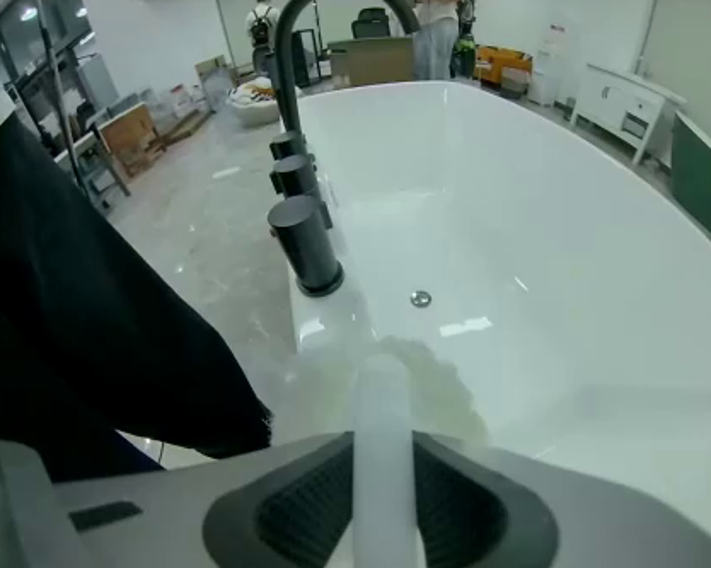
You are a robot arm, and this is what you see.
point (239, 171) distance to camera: 181.4 cm
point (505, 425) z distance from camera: 52.3 cm
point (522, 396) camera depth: 55.8 cm
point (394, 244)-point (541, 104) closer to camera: point (394, 244)
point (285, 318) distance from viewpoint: 94.0 cm
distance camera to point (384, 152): 105.2 cm
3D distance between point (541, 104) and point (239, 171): 405.2 cm
